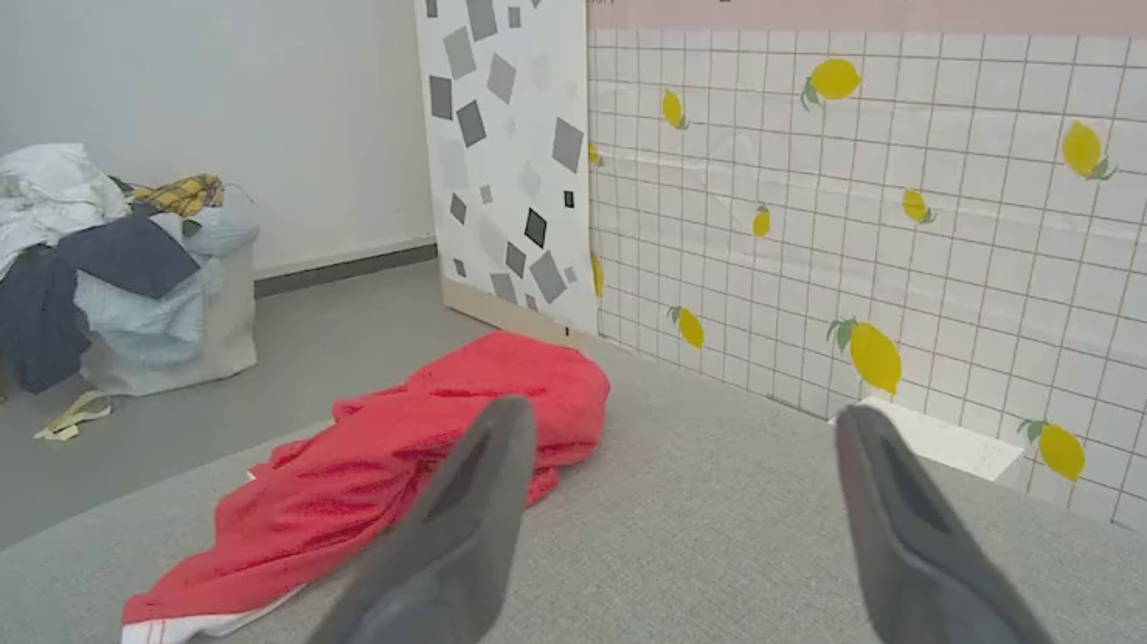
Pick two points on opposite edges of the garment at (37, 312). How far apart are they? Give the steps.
Real span ≈ 21.5 cm
Endpoints: (12, 261), (69, 374)
Span in pixels = √((69 − 12)² + (374 − 261)²) = 127 px
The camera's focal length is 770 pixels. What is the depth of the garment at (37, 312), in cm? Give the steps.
Distance from the camera = focal length × real span / span in pixels = 770 × 21.5 / 127 = 130.4 cm
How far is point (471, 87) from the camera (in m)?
1.532
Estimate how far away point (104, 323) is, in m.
1.299
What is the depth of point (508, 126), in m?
1.490
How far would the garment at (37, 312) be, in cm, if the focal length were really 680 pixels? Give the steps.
Distance from the camera = focal length × real span / span in pixels = 680 × 21.5 / 127 = 115.1 cm
